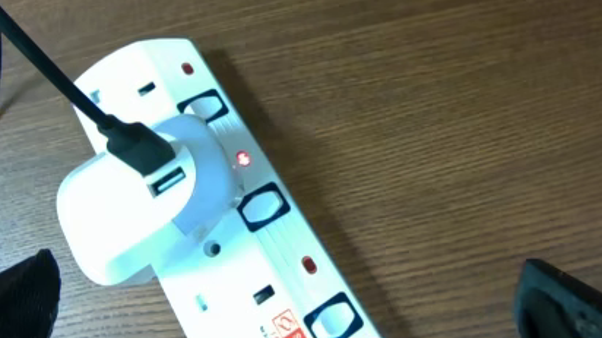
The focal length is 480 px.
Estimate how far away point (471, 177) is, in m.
0.219
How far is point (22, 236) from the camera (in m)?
0.236
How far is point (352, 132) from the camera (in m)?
0.233
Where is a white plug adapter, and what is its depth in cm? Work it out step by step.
Location: (135, 218)
Opposite edges: (72, 251), (223, 150)
Size in pixels = sqrt((223 - 72)^2 + (251 - 150)^2) = 182 px
Actual size: about 6.7 cm
Depth = focal length * actual size / size in pixels = 480 * 6.7 / 182 = 17.7 cm
